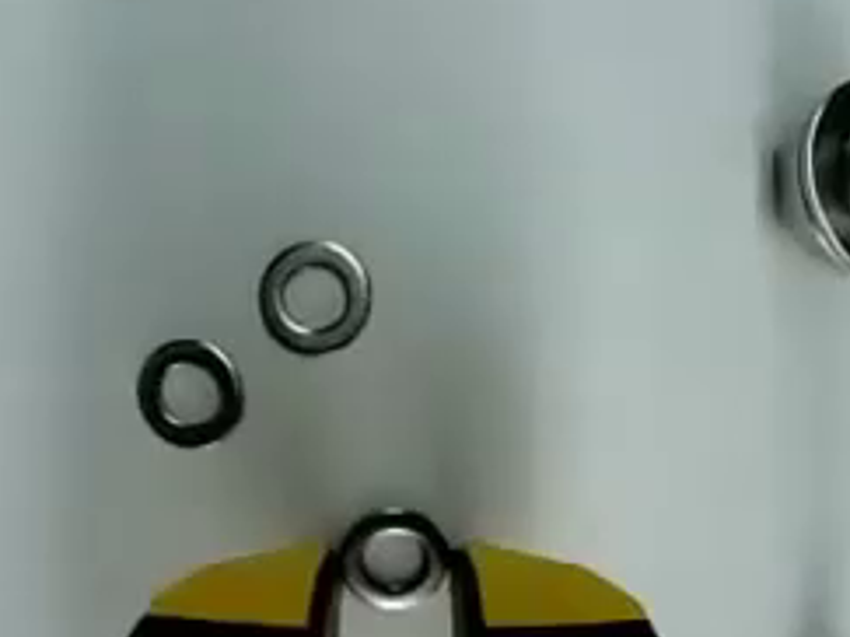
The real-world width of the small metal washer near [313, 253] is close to 1.9 centimetres.
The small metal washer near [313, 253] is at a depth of 12.8 centimetres.
